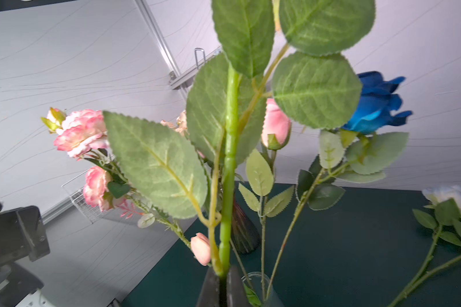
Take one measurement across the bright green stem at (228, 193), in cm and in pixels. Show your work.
Actual size ≈ 8.2 cm
Edges: (224, 276), (234, 70)
Size in pixels = √((234 − 224)² + (276 − 70)²) = 206 px
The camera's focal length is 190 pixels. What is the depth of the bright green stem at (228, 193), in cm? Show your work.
Distance from the camera = focal length × actual size / size in pixels = 190 × 8.2 / 206 = 7.6 cm
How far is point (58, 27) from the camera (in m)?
0.688
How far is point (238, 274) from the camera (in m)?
0.086
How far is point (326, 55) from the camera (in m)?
0.075
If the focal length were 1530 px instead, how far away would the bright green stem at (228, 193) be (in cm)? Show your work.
Distance from the camera = focal length × actual size / size in pixels = 1530 × 8.2 / 206 = 60.9 cm
